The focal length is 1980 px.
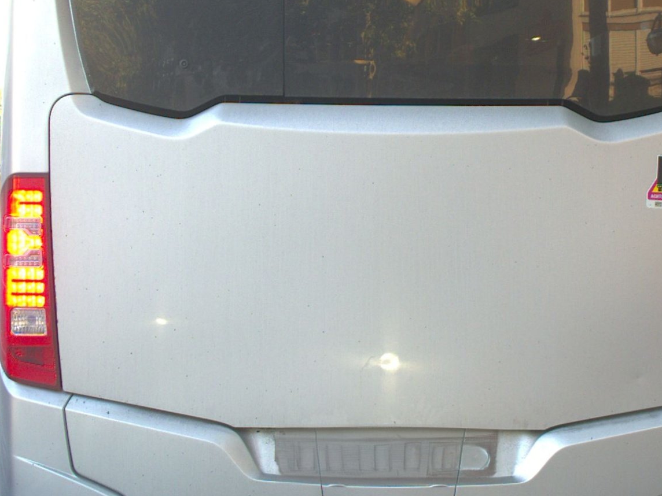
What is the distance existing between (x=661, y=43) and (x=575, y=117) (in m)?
0.35

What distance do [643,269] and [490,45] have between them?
0.84 m

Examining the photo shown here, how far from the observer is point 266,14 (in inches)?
245

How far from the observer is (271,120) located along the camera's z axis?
660cm

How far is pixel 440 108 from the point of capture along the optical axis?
6.24 m

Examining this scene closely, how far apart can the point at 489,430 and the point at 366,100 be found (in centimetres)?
110

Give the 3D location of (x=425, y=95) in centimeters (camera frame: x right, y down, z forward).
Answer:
(30, -48, 632)

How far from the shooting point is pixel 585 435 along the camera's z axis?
6.22 metres

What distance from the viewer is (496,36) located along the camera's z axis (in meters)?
6.25

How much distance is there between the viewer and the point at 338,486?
625 cm

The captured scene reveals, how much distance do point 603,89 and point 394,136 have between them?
675mm

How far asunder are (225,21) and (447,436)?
148cm

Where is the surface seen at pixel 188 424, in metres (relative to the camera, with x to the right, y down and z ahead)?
(-0.45, 0.55, 6.23)

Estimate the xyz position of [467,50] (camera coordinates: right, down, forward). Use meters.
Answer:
(0.42, -0.61, 6.14)

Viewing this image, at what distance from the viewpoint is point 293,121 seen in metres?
6.20

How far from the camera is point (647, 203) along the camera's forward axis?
6270 millimetres

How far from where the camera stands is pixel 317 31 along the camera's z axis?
6.19 m

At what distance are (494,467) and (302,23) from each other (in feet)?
4.96
